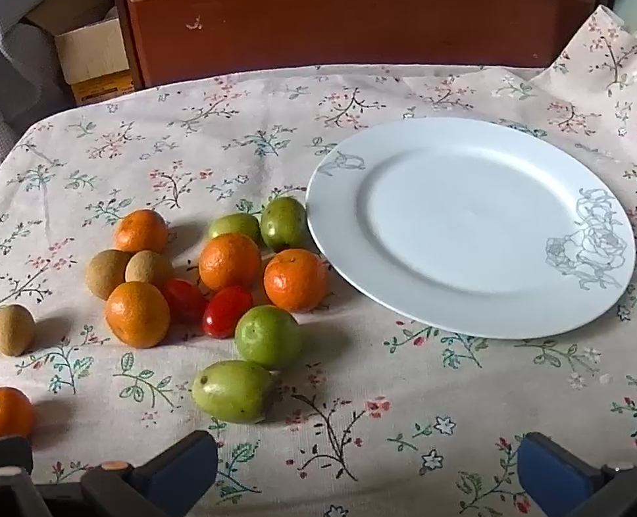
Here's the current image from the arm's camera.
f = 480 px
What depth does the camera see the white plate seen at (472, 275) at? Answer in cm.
about 25.6 centimeters
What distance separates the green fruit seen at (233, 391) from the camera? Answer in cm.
about 19.3 centimeters
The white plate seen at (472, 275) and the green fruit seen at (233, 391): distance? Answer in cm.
about 14.1 centimeters
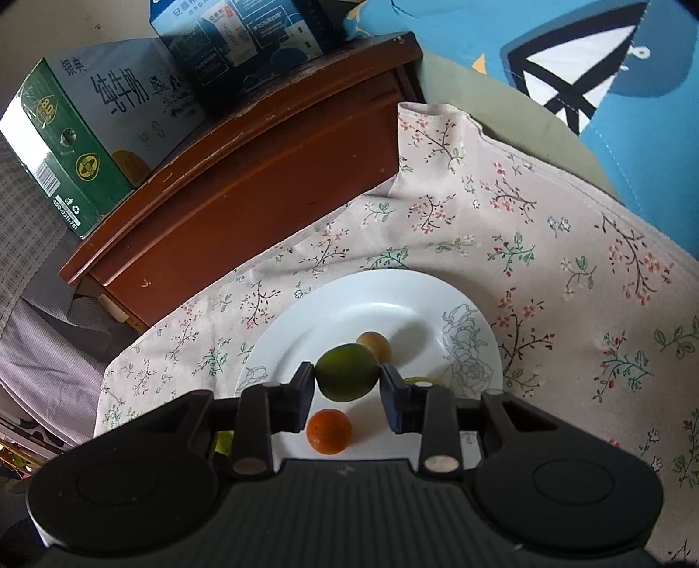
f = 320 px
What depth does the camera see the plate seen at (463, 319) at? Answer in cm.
about 21.0 centimeters
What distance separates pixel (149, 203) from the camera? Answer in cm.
about 28.0 centimeters
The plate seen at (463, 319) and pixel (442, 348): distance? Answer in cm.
about 2.4 centimeters
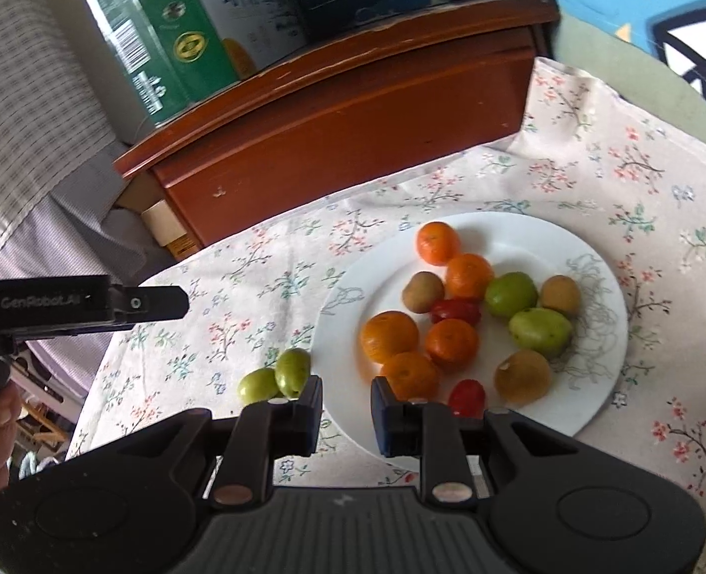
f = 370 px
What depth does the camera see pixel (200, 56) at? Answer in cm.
about 27.7 centimeters
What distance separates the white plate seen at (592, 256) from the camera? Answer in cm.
about 21.1 centimeters
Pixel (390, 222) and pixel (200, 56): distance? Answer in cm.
about 24.0 centimeters
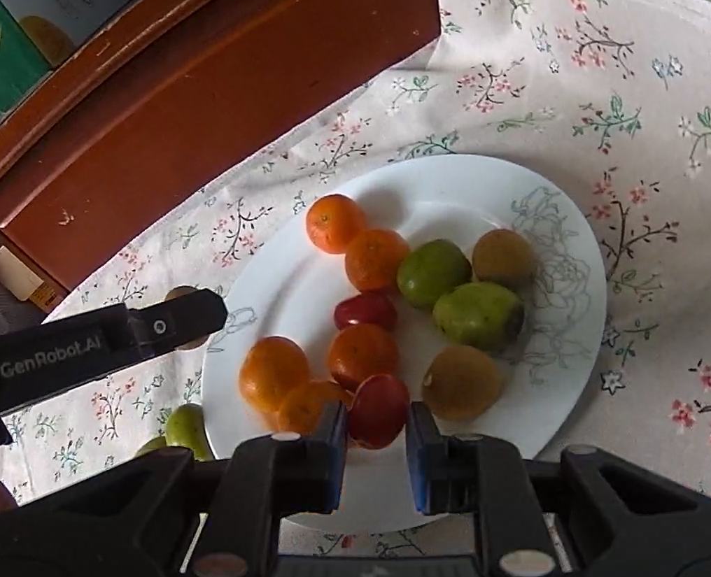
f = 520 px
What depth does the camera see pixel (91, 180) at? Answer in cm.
about 37.0 centimeters
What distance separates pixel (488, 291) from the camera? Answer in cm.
about 19.8 centimeters
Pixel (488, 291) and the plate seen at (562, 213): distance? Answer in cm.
about 5.9 centimeters
